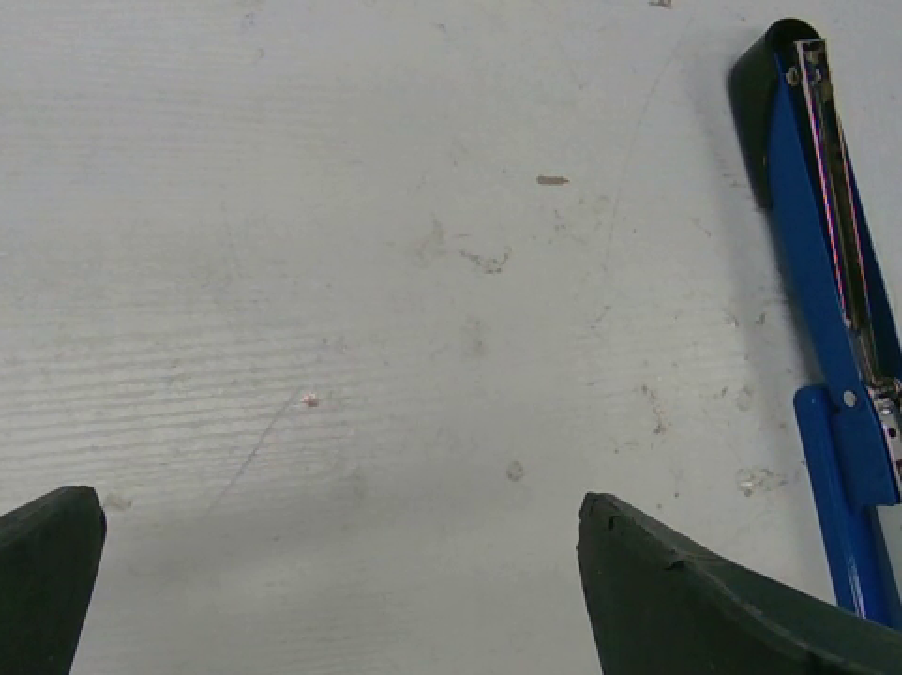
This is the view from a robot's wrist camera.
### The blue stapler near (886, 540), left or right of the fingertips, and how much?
Right 19.8 cm

